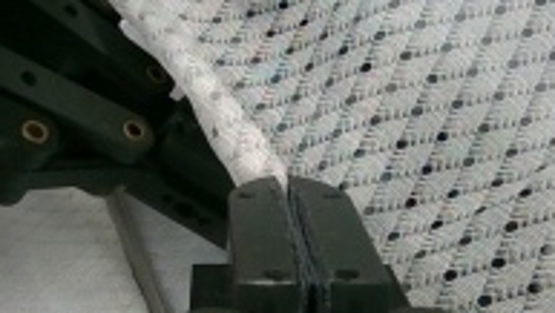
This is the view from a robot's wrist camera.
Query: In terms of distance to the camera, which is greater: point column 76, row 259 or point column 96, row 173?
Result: point column 76, row 259
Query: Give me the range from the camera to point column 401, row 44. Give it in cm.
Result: 16.9 centimetres
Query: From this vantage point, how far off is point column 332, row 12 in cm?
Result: 17.0 centimetres
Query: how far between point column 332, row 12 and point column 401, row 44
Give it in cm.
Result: 2.0 centimetres
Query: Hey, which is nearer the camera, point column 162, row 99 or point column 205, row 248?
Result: point column 162, row 99
